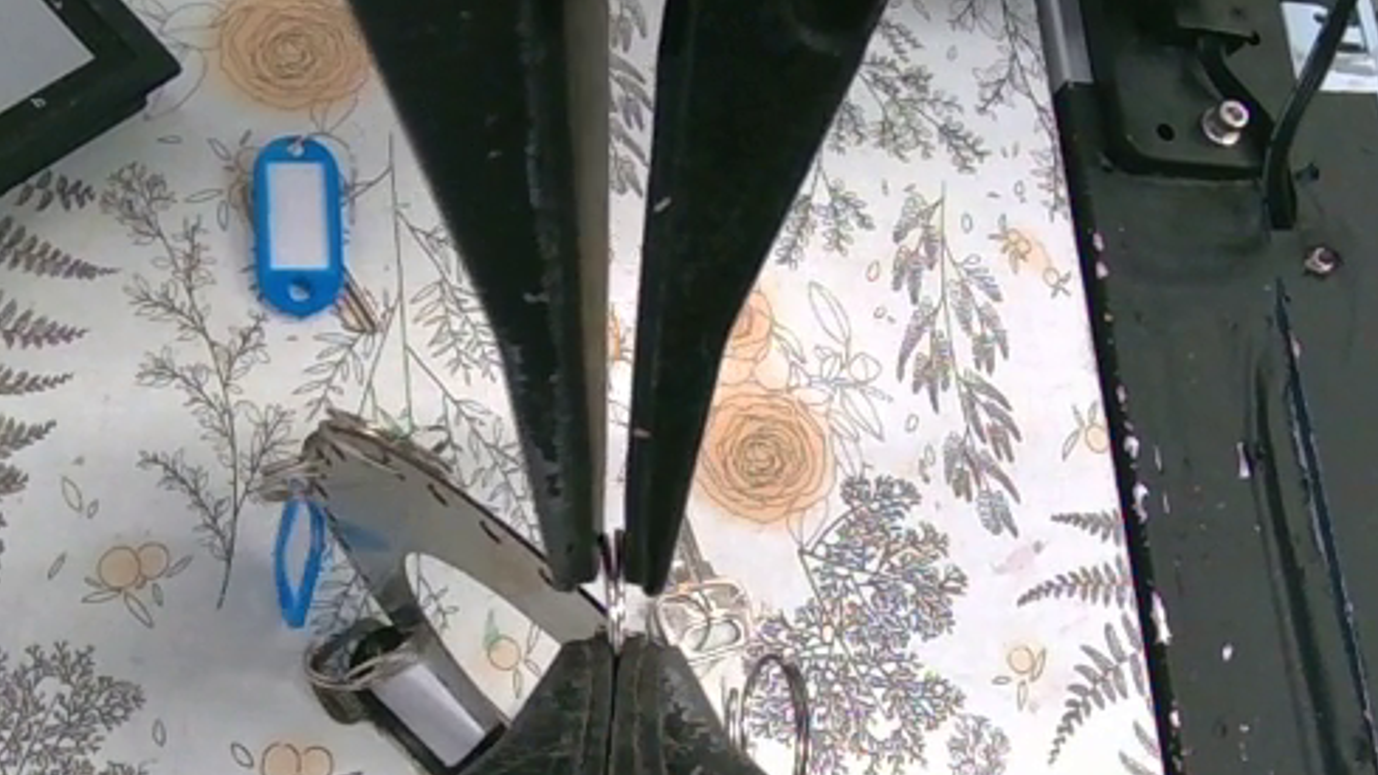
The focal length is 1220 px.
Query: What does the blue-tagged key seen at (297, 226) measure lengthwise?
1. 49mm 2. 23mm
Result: 1. 49mm
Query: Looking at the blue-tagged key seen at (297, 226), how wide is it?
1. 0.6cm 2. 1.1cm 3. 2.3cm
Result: 3. 2.3cm
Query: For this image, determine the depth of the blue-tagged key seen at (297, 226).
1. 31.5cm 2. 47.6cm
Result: 1. 31.5cm
